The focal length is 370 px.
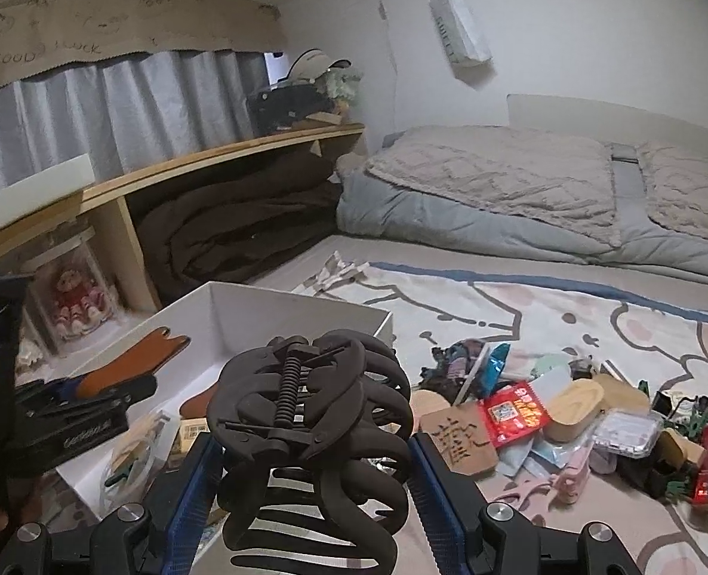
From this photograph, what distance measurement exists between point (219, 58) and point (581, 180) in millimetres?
1206

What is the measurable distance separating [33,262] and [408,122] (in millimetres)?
1250

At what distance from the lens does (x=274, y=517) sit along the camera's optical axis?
9.2cm

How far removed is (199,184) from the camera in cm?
79.4

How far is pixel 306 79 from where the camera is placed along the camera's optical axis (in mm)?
1145

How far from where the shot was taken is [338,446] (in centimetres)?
9.2

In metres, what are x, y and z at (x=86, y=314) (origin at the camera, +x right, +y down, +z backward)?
(-0.519, 0.035, -0.585)

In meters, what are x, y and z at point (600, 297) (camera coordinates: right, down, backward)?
(0.428, -0.001, -0.537)

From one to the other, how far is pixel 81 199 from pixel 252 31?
1.088 meters

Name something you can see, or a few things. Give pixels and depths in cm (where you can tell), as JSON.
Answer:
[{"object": "bedspread", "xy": [678, 542]}, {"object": "box", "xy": [372, 316], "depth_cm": 38.0}]

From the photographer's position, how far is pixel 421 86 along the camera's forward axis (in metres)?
1.201

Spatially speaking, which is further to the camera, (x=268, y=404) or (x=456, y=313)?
(x=456, y=313)

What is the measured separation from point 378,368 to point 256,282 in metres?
0.721

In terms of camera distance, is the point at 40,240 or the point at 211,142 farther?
the point at 211,142

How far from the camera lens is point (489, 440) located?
31.7 cm

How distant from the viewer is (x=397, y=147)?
102.9 centimetres

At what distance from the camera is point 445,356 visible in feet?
1.389

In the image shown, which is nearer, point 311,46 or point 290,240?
point 290,240
